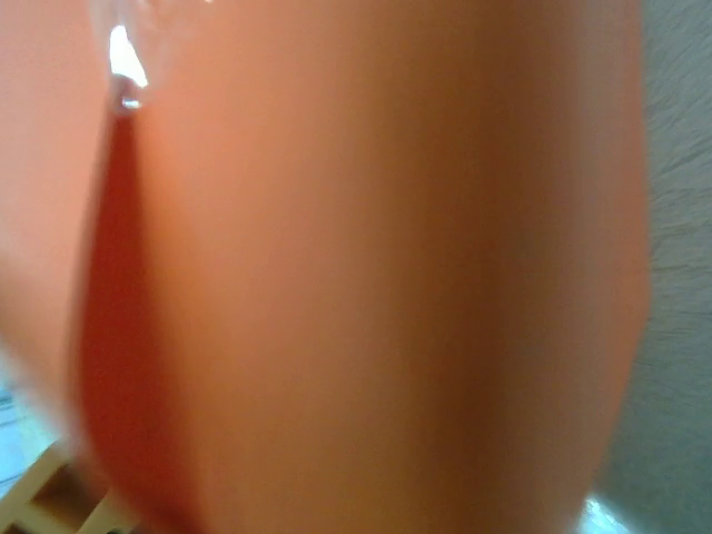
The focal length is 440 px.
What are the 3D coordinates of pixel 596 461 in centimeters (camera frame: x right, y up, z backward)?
(4.6, -3.7, -8.2)

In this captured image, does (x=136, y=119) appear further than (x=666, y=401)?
Yes

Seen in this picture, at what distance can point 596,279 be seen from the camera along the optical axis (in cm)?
8.0

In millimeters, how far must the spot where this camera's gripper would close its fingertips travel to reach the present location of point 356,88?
75

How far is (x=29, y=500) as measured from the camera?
0.266 feet

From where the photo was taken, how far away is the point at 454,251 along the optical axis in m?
0.09

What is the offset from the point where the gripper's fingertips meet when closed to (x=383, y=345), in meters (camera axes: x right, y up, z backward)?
(0.006, 0.016, -0.003)

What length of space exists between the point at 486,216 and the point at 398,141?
25 millimetres

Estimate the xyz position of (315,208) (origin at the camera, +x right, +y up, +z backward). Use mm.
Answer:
(-9, 13, -106)

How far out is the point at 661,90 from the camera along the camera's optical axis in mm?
69

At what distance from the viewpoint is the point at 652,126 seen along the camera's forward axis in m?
0.07

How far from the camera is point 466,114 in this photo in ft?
0.29

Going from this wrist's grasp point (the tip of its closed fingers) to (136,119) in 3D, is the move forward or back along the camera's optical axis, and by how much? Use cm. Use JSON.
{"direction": "forward", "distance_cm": 4.5}

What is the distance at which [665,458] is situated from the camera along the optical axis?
0.07 m

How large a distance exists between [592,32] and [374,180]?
4.9 centimetres

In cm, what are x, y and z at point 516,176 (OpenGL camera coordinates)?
(3.2, 1.7, -8.5)

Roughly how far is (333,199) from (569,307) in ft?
0.18

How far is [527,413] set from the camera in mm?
87

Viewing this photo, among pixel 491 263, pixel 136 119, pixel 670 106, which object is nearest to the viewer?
pixel 670 106

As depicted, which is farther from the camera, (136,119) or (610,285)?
(136,119)

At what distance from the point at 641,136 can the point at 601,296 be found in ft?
0.09

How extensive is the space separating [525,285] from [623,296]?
1.7 cm

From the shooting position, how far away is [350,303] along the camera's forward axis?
100mm

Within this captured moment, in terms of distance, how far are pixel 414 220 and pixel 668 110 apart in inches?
1.87

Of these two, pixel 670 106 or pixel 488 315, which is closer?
pixel 670 106

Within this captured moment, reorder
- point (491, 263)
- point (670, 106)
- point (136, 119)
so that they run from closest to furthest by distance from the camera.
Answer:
point (670, 106)
point (491, 263)
point (136, 119)

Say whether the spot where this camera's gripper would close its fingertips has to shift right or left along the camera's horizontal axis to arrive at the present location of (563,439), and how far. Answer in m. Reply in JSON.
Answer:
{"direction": "right", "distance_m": 0.040}
